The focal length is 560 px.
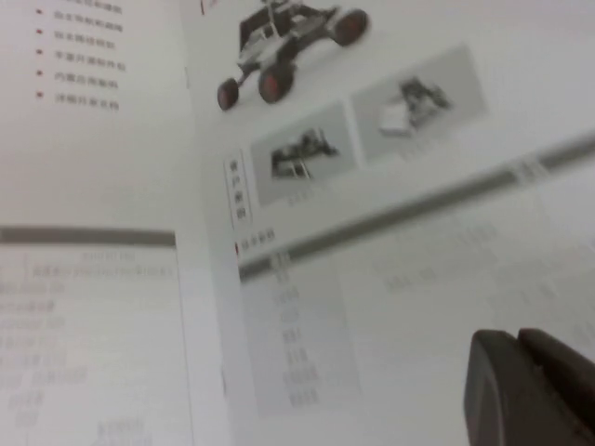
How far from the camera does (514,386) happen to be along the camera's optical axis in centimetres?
8.7

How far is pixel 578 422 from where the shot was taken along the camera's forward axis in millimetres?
78

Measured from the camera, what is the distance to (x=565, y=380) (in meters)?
0.091

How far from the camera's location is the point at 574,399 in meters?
0.088

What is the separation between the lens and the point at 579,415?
85 mm

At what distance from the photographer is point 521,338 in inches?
4.18

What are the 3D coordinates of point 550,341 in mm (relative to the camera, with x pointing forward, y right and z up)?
(104, 47, -20)

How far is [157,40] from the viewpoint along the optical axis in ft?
0.905

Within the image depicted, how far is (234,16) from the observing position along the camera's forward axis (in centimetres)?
28.5

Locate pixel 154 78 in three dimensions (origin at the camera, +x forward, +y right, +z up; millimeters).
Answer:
(267, -66, 72)
